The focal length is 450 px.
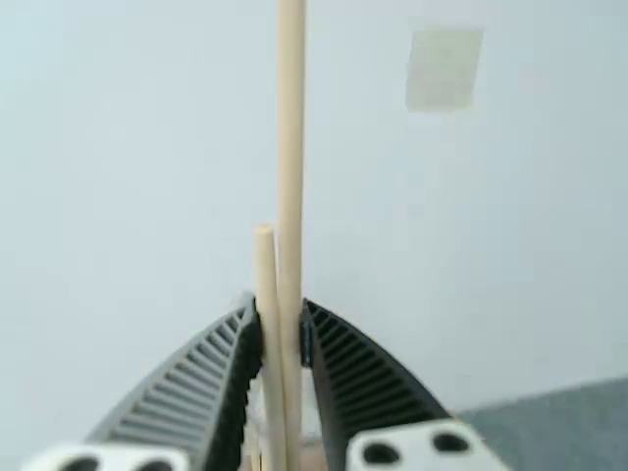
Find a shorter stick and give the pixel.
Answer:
(263, 285)

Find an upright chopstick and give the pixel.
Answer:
(290, 147)

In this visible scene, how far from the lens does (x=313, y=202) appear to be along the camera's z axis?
356 millimetres

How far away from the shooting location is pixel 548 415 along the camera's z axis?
1.468ft
